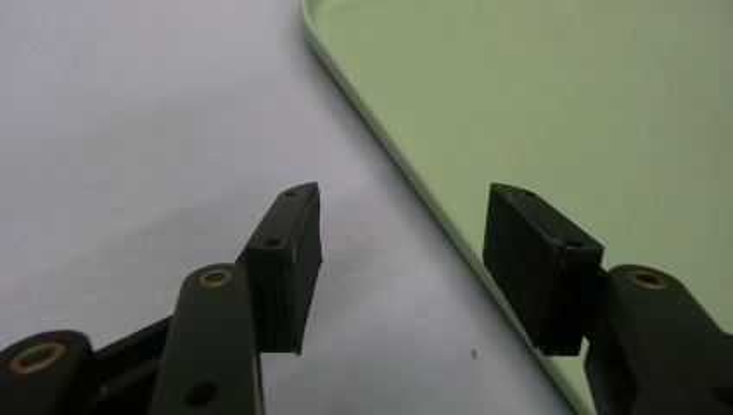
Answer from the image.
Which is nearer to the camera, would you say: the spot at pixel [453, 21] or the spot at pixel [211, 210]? Pretty sure it's the spot at pixel [211, 210].
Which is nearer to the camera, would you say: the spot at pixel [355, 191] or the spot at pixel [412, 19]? Pretty sure it's the spot at pixel [355, 191].
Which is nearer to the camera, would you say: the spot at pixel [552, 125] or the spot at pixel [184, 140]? Pretty sure it's the spot at pixel [184, 140].
